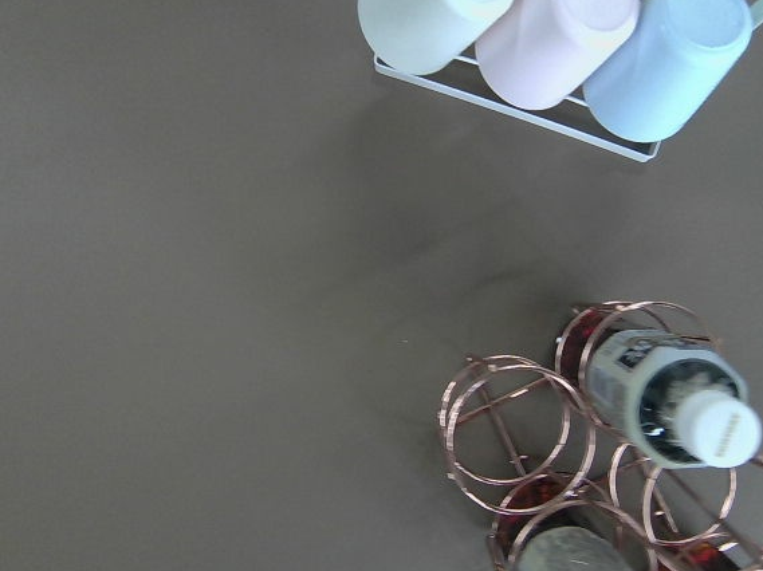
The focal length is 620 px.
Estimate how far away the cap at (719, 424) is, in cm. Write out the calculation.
Real span ~ 3.1 cm
Endpoints: (702, 460), (733, 397)
Apparent span = sqrt((733 - 702)**2 + (460 - 397)**2) = 70 px
Distance = focal length * real span / apparent span = 620 * 3.1 / 70 = 27.5 cm
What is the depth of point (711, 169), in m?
0.501
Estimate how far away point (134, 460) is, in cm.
46.0
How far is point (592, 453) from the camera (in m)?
0.463
